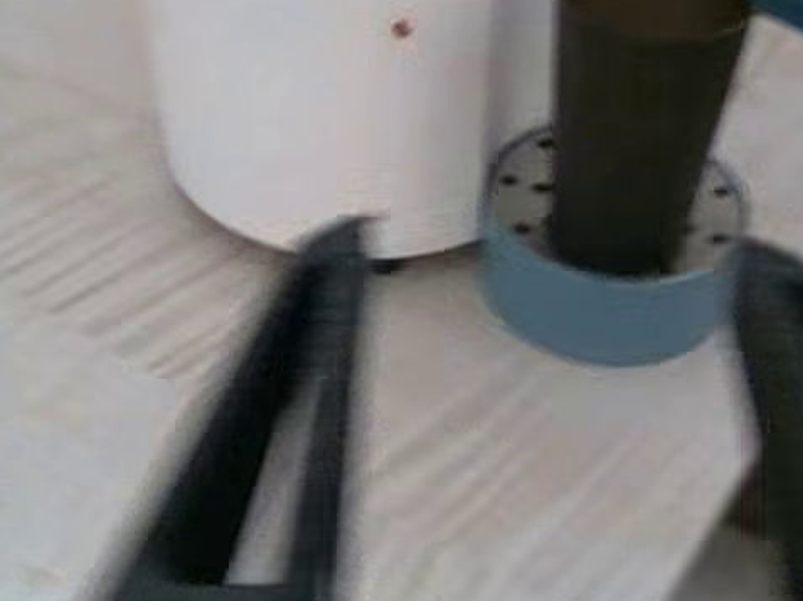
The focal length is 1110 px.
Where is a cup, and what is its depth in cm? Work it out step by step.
Pixel: (620, 63)
Edge pixels: (555, 111), (720, 117)
Span in pixels = √((720 - 555)² + (117 - 111)²) = 165 px
Actual span ≈ 6.6 cm
Depth = focal length · actual span / span in pixels = 1110 · 6.6 / 165 = 44.4 cm
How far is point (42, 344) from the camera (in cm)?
51.8
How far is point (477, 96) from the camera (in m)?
0.490
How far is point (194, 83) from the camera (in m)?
0.512
